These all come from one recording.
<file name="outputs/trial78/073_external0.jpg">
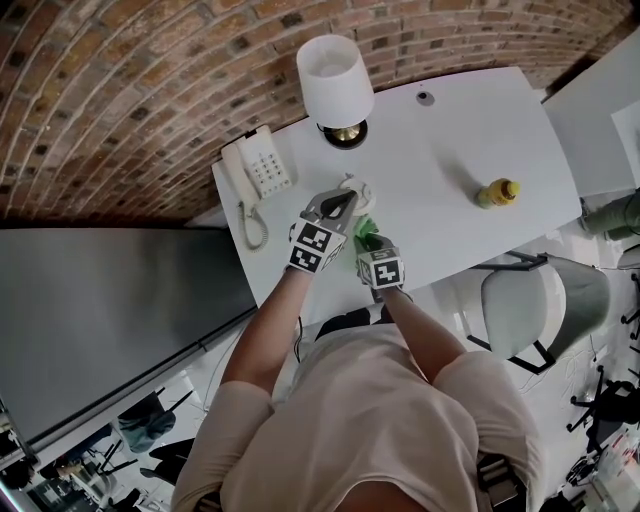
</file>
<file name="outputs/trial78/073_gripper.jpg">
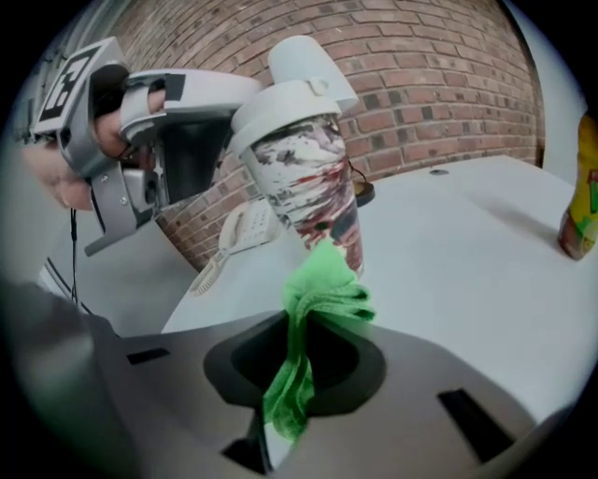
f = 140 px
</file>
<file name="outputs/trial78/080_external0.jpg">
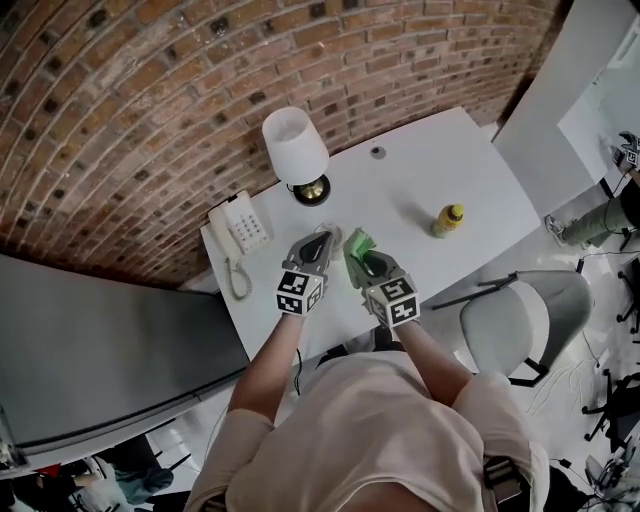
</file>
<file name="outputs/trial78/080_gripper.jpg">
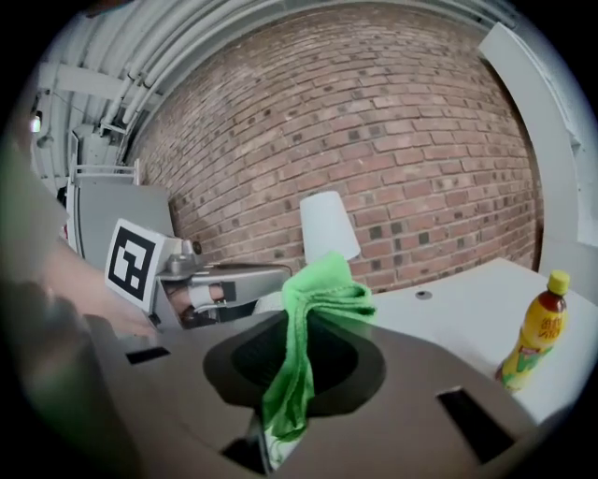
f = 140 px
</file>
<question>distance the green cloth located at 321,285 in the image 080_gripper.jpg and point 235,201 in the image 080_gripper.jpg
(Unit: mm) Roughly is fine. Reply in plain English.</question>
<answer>Somewhere around 602 mm.</answer>
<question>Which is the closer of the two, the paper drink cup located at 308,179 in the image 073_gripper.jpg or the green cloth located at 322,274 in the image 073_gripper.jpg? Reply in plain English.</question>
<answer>Going with the paper drink cup.</answer>
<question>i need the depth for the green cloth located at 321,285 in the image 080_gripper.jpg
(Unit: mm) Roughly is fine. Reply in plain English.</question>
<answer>Around 105 mm.</answer>
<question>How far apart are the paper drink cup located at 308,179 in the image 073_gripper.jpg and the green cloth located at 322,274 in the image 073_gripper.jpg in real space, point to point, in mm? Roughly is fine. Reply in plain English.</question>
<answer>It comes to 73 mm.</answer>
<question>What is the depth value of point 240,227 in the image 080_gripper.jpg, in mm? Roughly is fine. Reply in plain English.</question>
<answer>Depth: 597 mm.</answer>
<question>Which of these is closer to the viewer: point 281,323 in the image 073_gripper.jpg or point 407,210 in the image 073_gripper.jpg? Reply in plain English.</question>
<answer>It's point 281,323 in the image 073_gripper.jpg.</answer>
